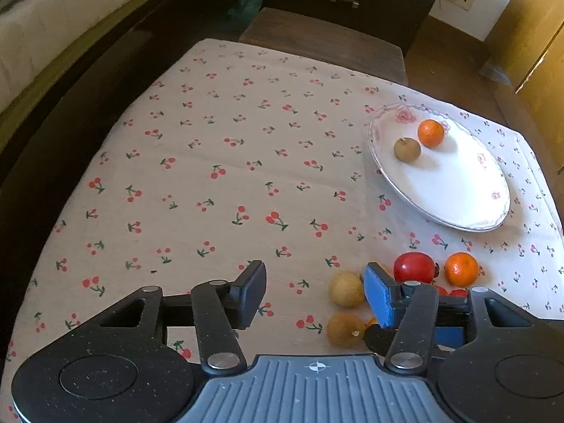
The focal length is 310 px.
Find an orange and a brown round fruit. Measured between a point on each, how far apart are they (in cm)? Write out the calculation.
Orange: at (462, 267), depth ≈ 25.6 cm
Brown round fruit: at (406, 147), depth ≈ 32.8 cm
Offset across the image ≈ 12.3 cm
Depth offset = 32.8 − 25.6 = 7.2 cm
Distance = √(offset across the image² + depth offset²) = √(12.3² + 7.2²) = 14.3 cm
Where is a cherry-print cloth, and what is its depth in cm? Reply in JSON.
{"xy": [242, 157], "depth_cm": 28.5}
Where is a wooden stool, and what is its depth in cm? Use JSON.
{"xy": [277, 30], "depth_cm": 46.1}
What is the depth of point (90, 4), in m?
0.186
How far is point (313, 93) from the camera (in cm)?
38.4
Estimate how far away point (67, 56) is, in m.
0.198
